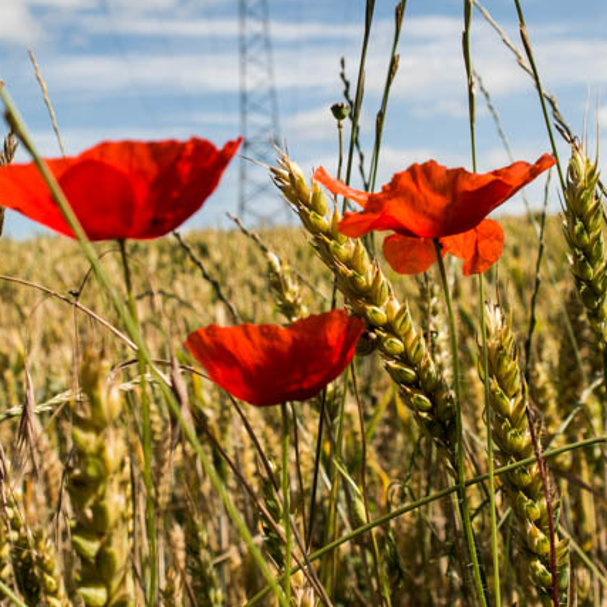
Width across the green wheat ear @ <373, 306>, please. 1.2 centimetres
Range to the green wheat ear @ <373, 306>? 27.6 centimetres
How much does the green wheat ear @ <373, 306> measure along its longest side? 9.3 centimetres
